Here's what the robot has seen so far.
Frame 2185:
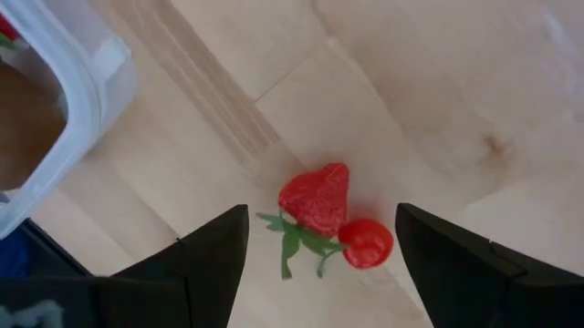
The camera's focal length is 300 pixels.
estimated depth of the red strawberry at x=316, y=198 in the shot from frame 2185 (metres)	0.129
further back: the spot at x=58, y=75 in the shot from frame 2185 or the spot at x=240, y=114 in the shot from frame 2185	spot at x=240, y=114 in the shot from frame 2185
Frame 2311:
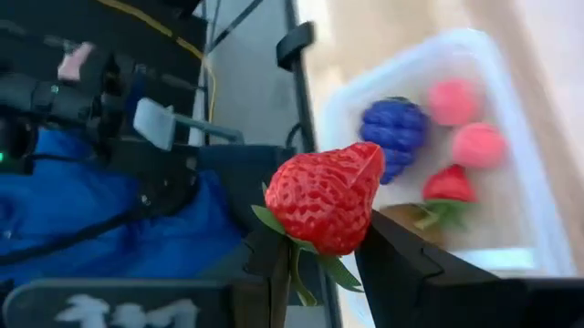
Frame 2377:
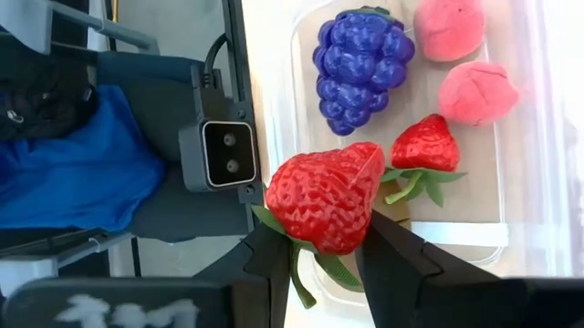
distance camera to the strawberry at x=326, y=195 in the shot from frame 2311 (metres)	0.080
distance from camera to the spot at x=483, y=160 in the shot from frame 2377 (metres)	0.151
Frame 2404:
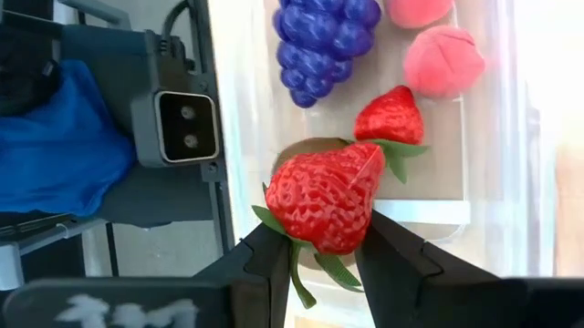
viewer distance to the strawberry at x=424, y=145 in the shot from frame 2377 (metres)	0.137
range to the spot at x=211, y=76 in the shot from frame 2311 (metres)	2.275
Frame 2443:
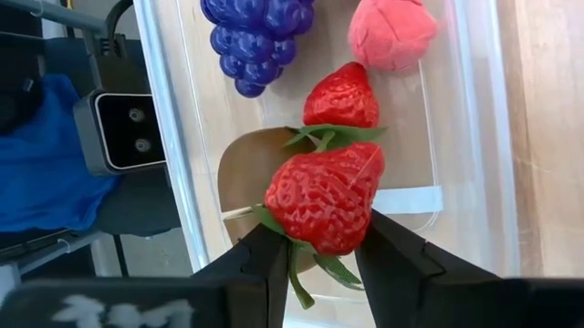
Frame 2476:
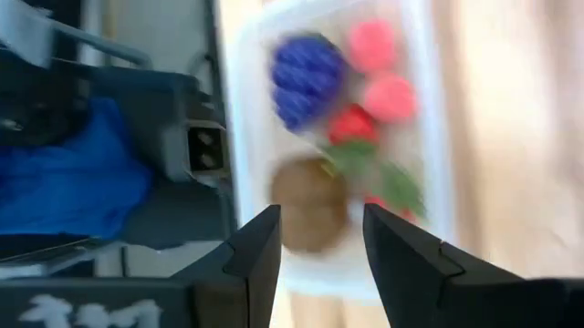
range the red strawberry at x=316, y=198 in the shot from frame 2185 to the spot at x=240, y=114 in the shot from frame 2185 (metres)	0.057
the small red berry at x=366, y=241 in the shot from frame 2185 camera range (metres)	0.142
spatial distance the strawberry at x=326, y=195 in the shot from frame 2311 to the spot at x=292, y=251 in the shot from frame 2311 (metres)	0.021
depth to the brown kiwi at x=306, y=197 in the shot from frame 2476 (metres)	0.184
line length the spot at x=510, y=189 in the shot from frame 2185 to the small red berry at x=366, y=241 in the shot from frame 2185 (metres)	0.073
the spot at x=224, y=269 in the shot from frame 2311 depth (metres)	0.061
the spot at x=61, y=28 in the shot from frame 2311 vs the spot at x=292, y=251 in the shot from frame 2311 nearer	spot at x=292, y=251 in the shot from frame 2311
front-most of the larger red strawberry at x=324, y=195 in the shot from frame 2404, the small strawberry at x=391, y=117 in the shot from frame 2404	larger red strawberry
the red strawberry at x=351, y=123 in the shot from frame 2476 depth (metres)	0.182
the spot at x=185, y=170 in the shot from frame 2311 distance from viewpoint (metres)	0.741
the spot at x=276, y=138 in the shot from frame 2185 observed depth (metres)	0.151
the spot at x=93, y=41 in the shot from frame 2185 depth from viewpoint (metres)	0.143
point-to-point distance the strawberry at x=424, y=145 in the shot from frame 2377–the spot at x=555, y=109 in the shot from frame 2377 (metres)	0.061
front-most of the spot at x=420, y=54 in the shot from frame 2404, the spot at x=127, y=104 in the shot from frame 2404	spot at x=420, y=54 in the shot from frame 2404
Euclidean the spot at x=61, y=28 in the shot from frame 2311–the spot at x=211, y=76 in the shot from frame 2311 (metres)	0.938
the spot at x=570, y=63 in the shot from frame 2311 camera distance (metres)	0.173
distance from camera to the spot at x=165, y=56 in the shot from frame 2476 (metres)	1.544
